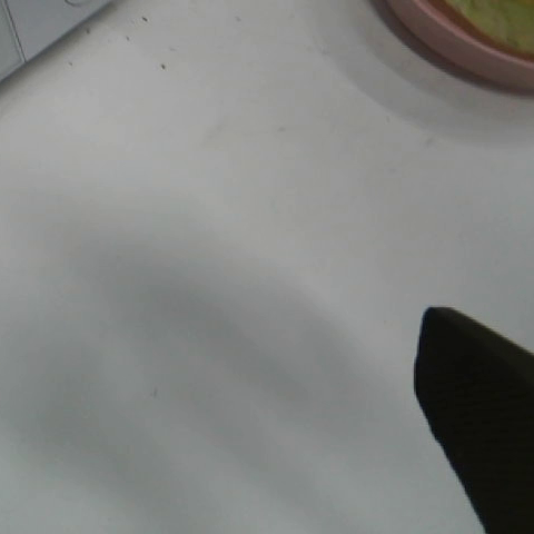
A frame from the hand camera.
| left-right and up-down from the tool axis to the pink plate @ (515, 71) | Right by 17 cm and up by 5 cm. |
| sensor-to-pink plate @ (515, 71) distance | 29 cm. |
